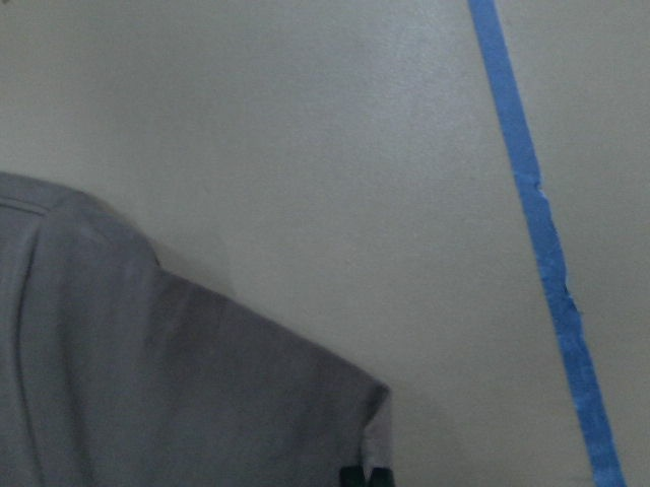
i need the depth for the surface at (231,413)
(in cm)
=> The surface at (231,413) sits about 18.7 cm away.
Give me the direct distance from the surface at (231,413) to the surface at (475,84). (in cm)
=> Approximately 16.7 cm.
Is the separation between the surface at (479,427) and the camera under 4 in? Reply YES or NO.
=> NO
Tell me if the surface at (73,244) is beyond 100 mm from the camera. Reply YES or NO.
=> YES
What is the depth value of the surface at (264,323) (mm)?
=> I'd estimate 191 mm.
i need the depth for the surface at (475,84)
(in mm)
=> About 194 mm from the camera.
